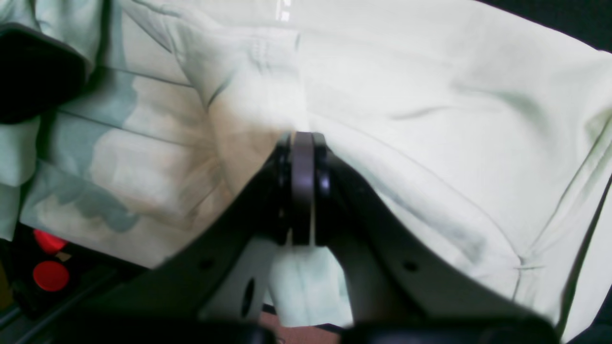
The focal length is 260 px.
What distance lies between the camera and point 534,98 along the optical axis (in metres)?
0.129

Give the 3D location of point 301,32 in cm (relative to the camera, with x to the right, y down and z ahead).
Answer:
(-0.3, -7.1, 13.3)

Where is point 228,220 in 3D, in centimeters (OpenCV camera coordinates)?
(-2.1, 1.3, 7.2)

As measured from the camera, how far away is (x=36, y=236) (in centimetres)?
18.1

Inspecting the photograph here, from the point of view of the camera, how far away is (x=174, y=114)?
0.160m

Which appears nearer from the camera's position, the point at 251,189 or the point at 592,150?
the point at 251,189

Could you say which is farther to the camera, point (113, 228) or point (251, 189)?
point (113, 228)

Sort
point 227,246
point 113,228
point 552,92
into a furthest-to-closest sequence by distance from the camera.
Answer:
point 113,228
point 552,92
point 227,246

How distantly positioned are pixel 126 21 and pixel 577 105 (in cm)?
24.4

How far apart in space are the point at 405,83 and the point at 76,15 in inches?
7.01

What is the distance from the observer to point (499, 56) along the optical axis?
0.130 metres

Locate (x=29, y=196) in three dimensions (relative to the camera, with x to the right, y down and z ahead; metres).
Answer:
(-0.193, 0.017, 0.179)

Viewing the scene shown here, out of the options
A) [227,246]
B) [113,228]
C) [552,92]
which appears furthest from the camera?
[113,228]

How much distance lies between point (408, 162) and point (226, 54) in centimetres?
10.4

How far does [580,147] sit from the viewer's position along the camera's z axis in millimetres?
130

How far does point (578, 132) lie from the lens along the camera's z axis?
0.427 ft

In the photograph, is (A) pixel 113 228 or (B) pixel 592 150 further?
(A) pixel 113 228

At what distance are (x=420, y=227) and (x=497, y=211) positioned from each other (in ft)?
0.127

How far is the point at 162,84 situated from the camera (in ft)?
0.512

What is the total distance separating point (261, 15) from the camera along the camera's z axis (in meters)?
0.131

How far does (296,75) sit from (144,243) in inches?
6.03

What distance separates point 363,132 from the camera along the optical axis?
0.133 meters

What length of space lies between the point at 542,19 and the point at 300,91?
130 millimetres
